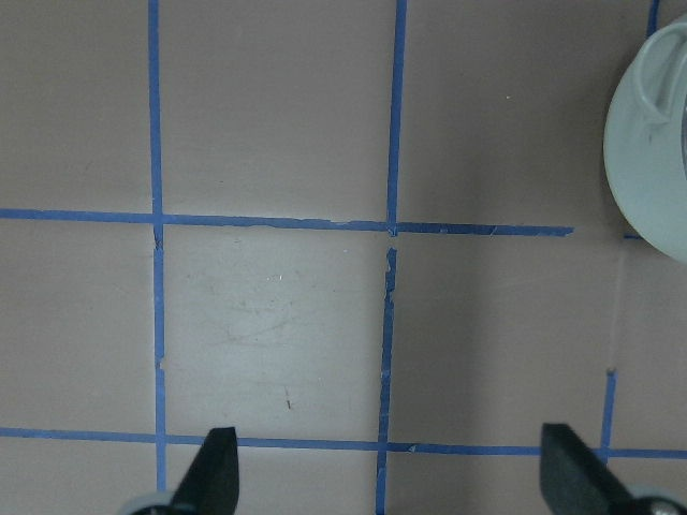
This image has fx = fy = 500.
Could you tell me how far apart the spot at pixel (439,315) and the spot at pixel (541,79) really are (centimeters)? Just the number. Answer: 25.4
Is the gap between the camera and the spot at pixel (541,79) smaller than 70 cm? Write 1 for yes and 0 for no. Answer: 1
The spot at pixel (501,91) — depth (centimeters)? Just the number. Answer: 48.7
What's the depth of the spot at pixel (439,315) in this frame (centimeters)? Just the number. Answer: 51.8
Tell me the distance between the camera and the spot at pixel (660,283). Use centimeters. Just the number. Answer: 51.3
